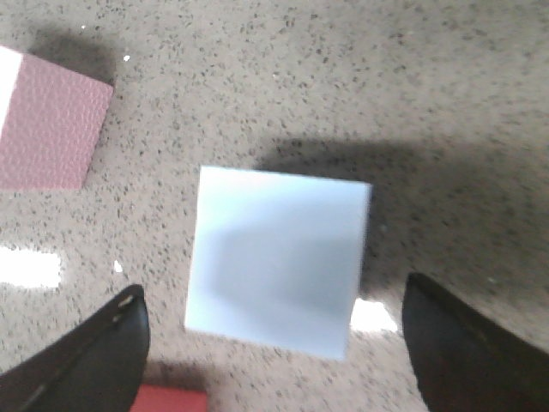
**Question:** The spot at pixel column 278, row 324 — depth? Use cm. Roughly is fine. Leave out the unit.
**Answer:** 15

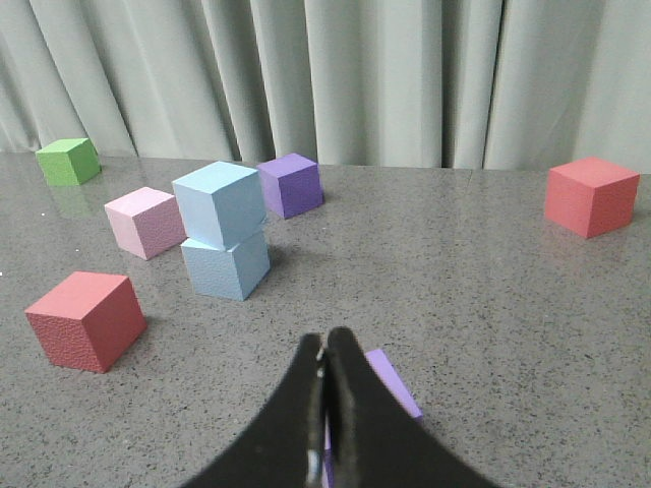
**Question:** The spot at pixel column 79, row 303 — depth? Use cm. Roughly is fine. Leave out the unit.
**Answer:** 43

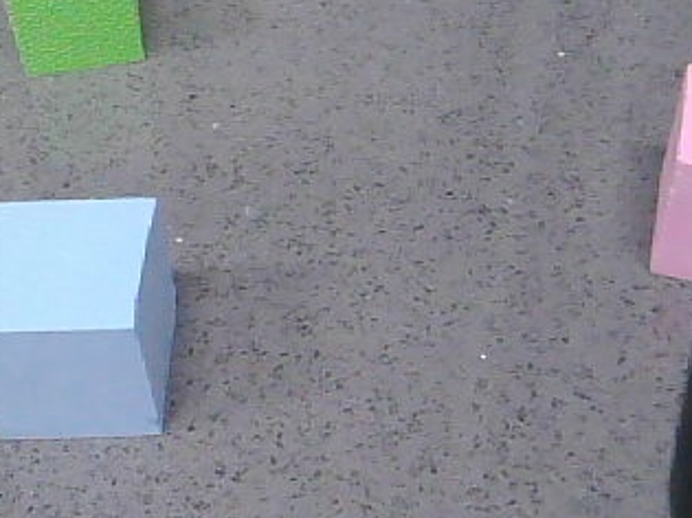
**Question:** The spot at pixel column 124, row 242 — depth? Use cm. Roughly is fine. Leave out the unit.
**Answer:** 37

